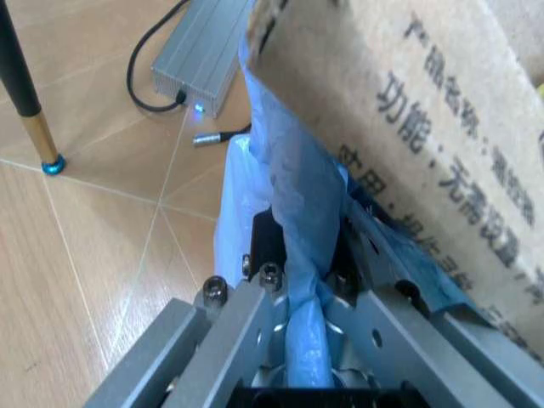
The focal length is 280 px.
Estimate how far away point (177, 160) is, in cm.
50.5
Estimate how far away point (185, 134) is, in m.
0.526
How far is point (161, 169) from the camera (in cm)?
49.3
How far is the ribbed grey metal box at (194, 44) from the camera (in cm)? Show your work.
True size ≈ 14.1 cm
Opposite edges: (170, 34), (238, 62)
Apparent size = √((238 − 170)² + (62 − 34)²) = 74 px
Depth = focal length × true size ÷ apparent size = 280 × 14.1 ÷ 74 = 53.4 cm
